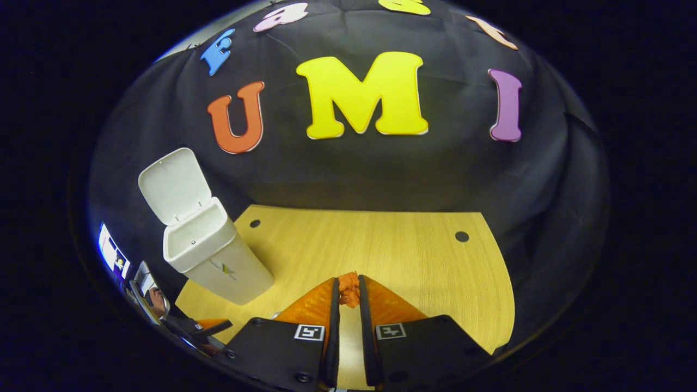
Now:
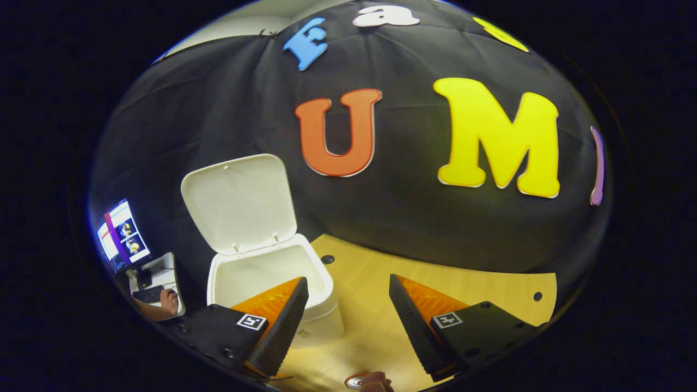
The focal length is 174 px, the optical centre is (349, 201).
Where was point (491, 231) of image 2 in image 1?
[367, 169]
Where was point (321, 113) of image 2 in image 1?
[225, 107]
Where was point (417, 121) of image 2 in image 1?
[286, 98]
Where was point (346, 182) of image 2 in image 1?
[249, 155]
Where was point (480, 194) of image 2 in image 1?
[344, 142]
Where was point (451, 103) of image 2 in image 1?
[308, 79]
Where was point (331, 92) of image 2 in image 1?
[231, 89]
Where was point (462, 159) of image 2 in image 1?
[322, 118]
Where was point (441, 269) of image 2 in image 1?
[343, 211]
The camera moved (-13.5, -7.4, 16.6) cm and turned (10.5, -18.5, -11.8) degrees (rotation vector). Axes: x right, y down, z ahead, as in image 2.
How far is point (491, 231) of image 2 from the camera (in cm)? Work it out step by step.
In image 1: (367, 169)
Lens distortion: too large to triangulate
Depth by eye ~ 34.0 cm
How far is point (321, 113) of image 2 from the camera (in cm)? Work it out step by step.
In image 1: (225, 107)
Lens distortion: too large to triangulate
Depth by eye ~ 48.0 cm
